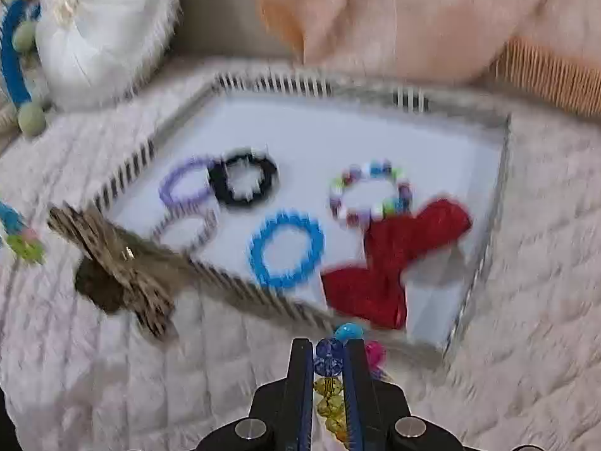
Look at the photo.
A horizontal line sweeps up the photo from the bottom edge. Which of the black scrunchie or the leopard-print bow at [148, 282] does it touch first?
a) the black scrunchie
b) the leopard-print bow
b
Within the frame, could more equal-width items be lined up side by side to the left of the leopard-print bow at [148, 282] than to its right?
a) yes
b) no
b
If y grows downward from the top of the photo, does the red bow at [370, 290] have a smaller y than the black scrunchie?
a) yes
b) no
b
Is it untrue that the red bow at [370, 290] is not left of the leopard-print bow at [148, 282]?
a) yes
b) no
b
If the image were flipped left-to-right, on which side of the black scrunchie would the red bow at [370, 290] be, right or left?
a) left
b) right
a
